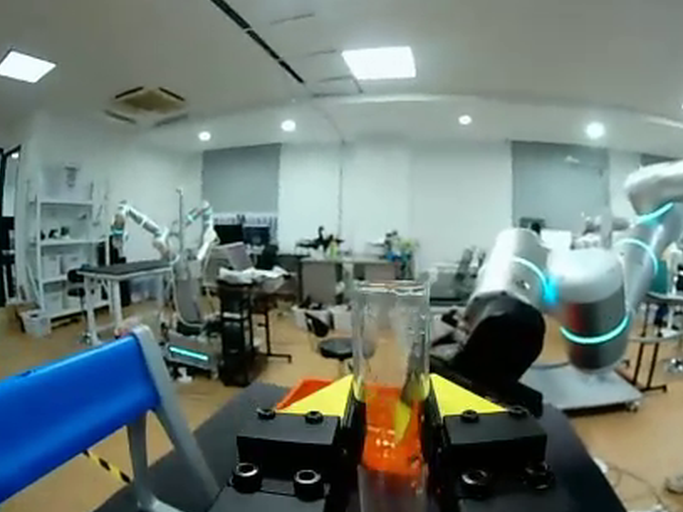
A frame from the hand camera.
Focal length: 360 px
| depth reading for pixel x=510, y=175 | 4.77m. |
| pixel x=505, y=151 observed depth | 4.76m. |
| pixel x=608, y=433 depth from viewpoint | 1.41m. |
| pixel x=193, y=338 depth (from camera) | 2.47m. |
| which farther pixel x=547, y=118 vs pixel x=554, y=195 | Pixel x=554, y=195. |
